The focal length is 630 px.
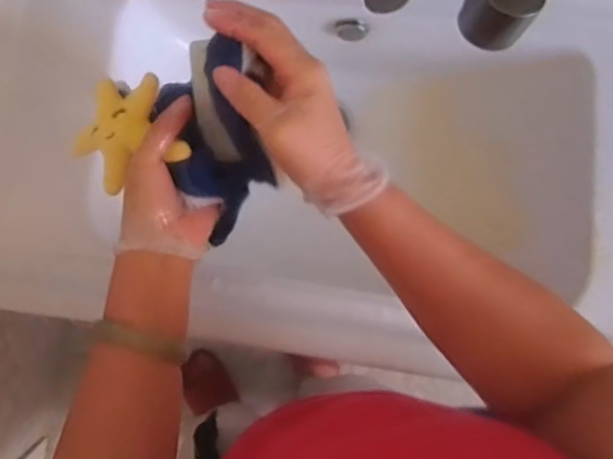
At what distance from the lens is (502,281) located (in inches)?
16.28

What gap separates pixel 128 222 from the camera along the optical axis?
423 millimetres

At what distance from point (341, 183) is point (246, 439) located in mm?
209

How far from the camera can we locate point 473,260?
1.351 ft

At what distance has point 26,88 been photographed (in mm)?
576

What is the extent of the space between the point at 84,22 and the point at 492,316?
17.78 inches

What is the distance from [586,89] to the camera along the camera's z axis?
674 millimetres

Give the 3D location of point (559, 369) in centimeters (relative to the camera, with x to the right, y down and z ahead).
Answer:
(14.0, 7.6, 40.6)

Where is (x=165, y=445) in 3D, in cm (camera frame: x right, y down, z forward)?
(-9.3, 13.5, 41.1)

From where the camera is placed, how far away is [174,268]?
42.7cm

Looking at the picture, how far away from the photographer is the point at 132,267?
1.370ft

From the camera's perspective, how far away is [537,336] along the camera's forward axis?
1.345 ft

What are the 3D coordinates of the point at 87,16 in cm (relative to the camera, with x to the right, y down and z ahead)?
(-22.1, -21.5, 58.3)

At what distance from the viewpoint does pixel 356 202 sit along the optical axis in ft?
1.276

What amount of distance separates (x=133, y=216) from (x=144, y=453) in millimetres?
148
